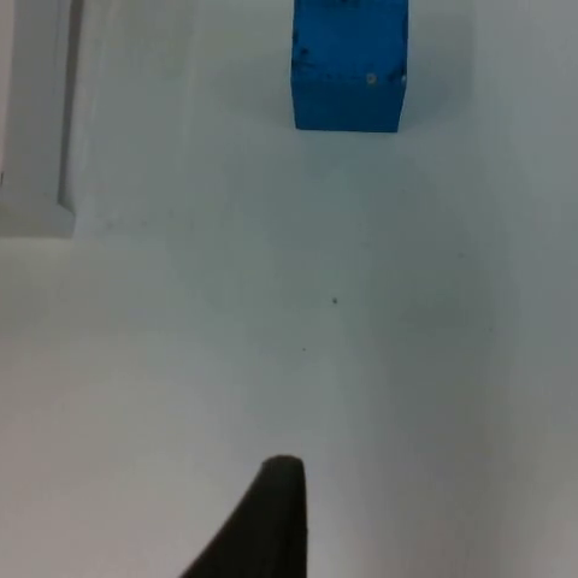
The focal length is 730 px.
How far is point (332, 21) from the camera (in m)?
0.320
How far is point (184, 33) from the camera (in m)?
0.377
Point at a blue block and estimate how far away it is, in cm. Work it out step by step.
Position in the image: (348, 53)
Opposite edges: (292, 66), (406, 66)
Size in the image = 406 - 292 = 114 px
Real size ≈ 4.9 cm
Depth = focal length * real size / size in the image = 730 * 4.9 / 114 = 31.4 cm
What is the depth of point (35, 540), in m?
0.326
